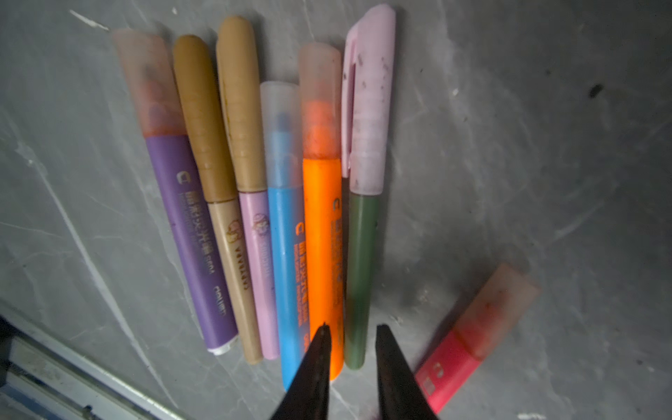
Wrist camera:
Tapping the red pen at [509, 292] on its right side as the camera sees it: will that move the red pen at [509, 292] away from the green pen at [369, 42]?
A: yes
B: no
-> B
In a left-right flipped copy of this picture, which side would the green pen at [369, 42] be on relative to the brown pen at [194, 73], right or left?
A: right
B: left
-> B
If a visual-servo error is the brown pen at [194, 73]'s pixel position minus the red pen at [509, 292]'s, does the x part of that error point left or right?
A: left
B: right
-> A
